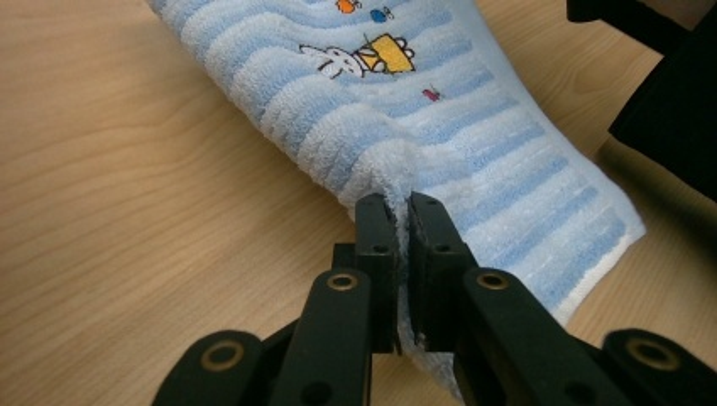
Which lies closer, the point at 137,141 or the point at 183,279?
the point at 183,279

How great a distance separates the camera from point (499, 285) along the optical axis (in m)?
0.069

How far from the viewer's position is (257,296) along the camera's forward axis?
135 mm

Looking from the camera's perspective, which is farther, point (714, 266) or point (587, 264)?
point (714, 266)

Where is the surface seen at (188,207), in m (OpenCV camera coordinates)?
(-0.069, 0.002, 0.150)

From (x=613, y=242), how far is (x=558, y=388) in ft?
0.492

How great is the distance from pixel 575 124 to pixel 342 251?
20.2cm

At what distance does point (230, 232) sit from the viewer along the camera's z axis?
147 millimetres

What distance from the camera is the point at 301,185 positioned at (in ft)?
0.544

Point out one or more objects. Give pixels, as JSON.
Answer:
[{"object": "small embroidered cartoon motif", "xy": [366, 53]}]

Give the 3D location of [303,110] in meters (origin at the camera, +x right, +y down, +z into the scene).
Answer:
(-0.018, -0.030, 0.121)

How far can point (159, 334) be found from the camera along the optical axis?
12.3 centimetres

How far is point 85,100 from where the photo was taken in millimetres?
171

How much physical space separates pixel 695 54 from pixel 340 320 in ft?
0.643

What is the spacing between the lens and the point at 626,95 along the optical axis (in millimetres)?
253

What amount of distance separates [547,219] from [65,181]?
203 millimetres

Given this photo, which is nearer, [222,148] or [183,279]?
[183,279]

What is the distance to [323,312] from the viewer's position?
63 mm
